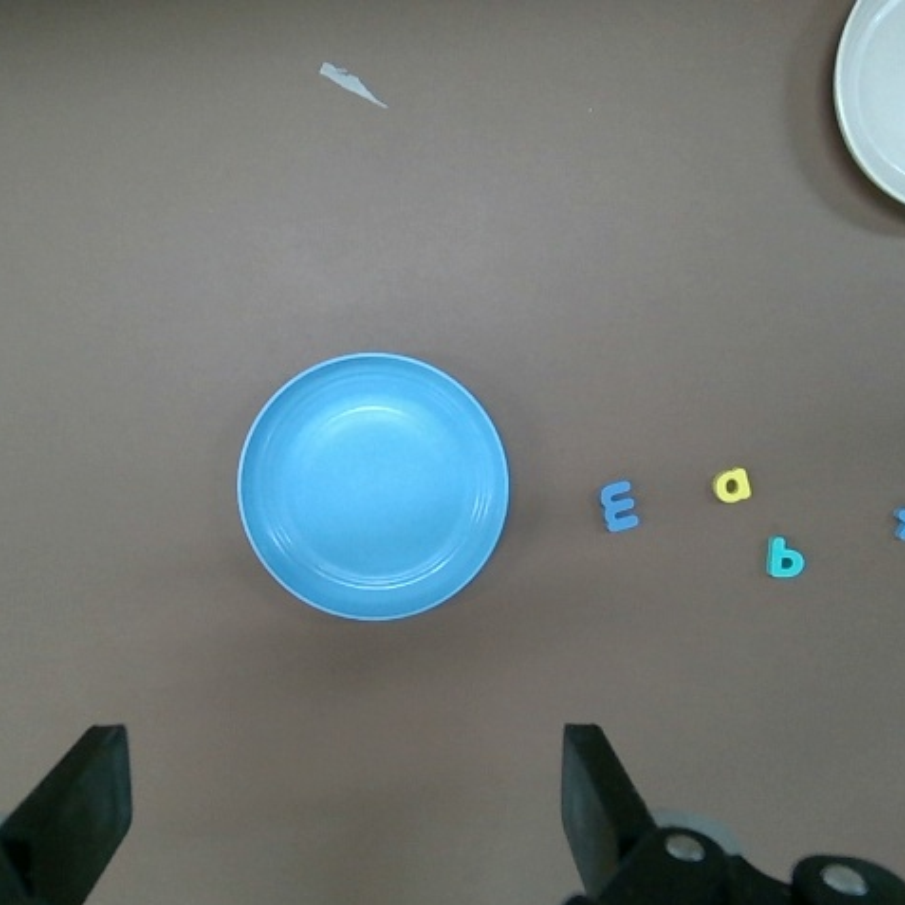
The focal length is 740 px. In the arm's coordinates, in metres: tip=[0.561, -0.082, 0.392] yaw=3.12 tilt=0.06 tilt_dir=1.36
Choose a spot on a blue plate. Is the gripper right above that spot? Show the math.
Blue plate: pixel (374, 460)
Spot straight below the gripper: (387, 469)
Error right in the image ≈ -0.009 m
Error up in the image ≈ 0.007 m
Image right, in the arm's axes = (cos(yaw), sin(yaw)) = (cos(3.12), sin(3.12)) = (-1.000, 0.022)
Image up, in the arm's axes = (-sin(yaw), cos(yaw)) = (-0.022, -1.000)
Move = error right · image right + error up · image up = -0.009 · (-1.000, 0.022) + 0.007 · (-0.022, -1.000) = (0.009, -0.007) m
Target = tip + move = (0.561, -0.082) + (0.009, -0.007) = (0.570, -0.089) m
Length of the move = √(0.009² + (-0.007)²) = 0.011 m
Lined up (within 0.02 m)? 0.011 < 0.02, so yes
